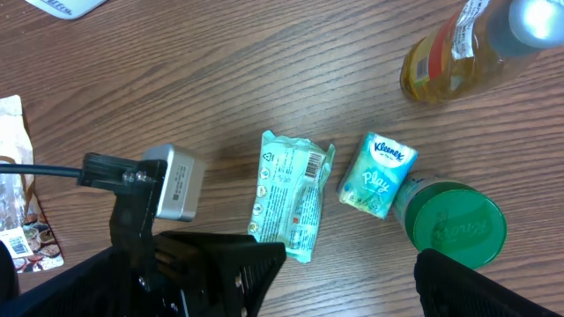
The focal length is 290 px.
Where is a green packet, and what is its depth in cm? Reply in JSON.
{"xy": [294, 165], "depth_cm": 29.2}
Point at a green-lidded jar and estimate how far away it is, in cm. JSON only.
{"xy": [451, 219], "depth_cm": 21.4}
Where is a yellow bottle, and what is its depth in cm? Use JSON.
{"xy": [474, 54], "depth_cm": 15.7}
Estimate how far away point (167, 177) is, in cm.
15.6
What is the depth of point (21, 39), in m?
0.35
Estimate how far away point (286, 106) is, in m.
0.31
